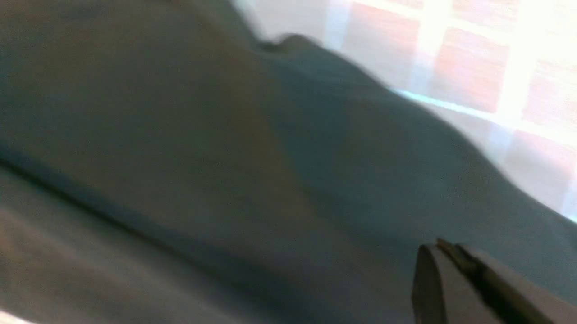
Could you tell me how far apart the surface at x=464, y=203 and the surface at x=400, y=45 really are in inches? Just the number. 3
camera to the surface at x=464, y=203 distance pls
(Unit: inches) Just the number. 8
Could you estimate how far the surface at x=324, y=84 is from the camera in inches? Just the number. 8
How far does the surface at x=505, y=132 lie from the point of view of this shot in inches? Just the number. 8
the depth at the surface at x=400, y=45 in inches? Just the number. 8
Measure the straight-line distance from the surface at x=347, y=18 to the surface at x=431, y=163. (Unit: inches) Just the number. 3
